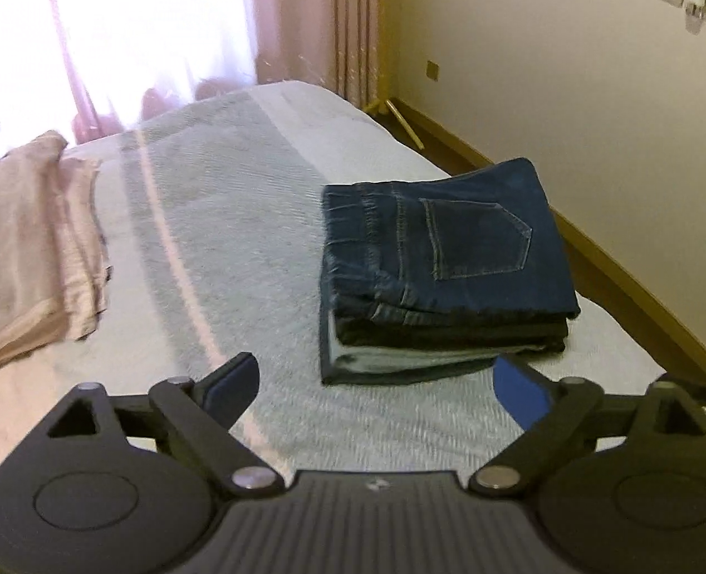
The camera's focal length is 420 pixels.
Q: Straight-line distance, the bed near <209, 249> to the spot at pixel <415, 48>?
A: Around 1502 millimeters.
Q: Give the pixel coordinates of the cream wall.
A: <639, 129>
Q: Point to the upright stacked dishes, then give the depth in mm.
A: Not visible.
